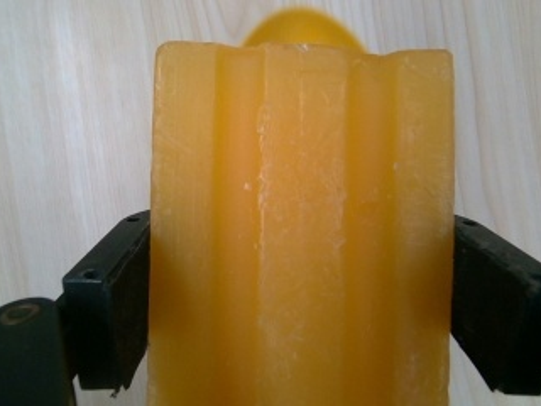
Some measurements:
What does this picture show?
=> A translucent orange-yellow object with lengthwise grooves sits between two black gripper jaws above a pale wood-grain surface, with part of a rounded yellow object visible behind it.
Which of the orange-yellow ribbed block at (301, 170) or the point at (105, 129) is the shorter distance from the camera?
=> The orange-yellow ribbed block at (301, 170).
I need to know which is nearer the camera, the point at (391, 325) or the point at (90, 24).
=> The point at (391, 325).
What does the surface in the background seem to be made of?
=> It seems to be light-coloured wood or a wood-look laminate.
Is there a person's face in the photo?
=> No, there isn't.
